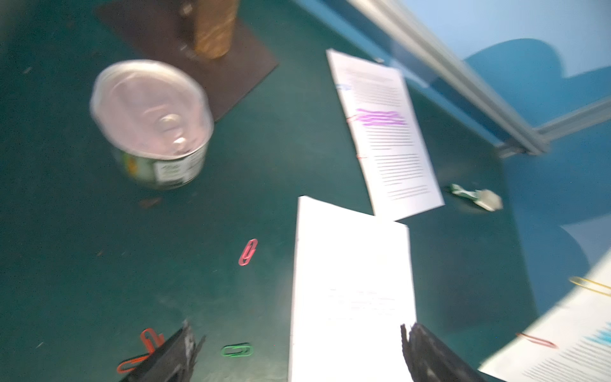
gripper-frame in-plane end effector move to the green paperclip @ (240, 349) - 5.8 centimetres left, then 11.7 centimetres down
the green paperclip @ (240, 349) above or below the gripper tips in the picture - below
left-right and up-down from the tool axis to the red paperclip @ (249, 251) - 5.6 centimetres left, then 5.4 centimetres down
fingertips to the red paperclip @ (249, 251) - 14.6 centimetres
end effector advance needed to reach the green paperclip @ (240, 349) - 6.4 centimetres
